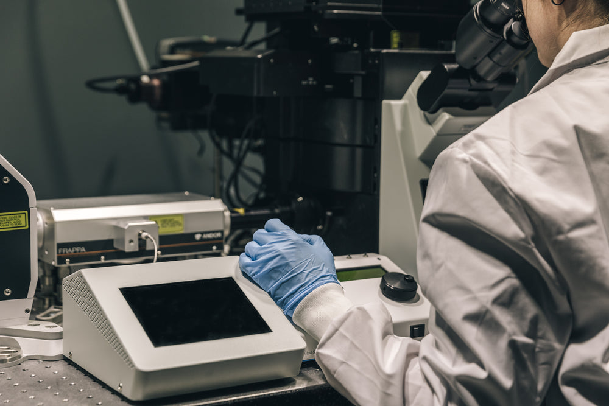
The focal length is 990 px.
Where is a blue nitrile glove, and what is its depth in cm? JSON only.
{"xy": [287, 263], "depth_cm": 116.4}
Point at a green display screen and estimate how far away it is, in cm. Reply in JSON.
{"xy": [360, 273], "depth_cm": 131.9}
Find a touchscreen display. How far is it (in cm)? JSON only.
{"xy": [194, 311], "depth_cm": 111.1}
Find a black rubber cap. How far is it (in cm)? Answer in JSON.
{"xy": [398, 287], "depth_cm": 122.7}
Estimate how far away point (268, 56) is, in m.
1.471
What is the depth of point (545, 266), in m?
0.931
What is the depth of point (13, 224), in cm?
120.0
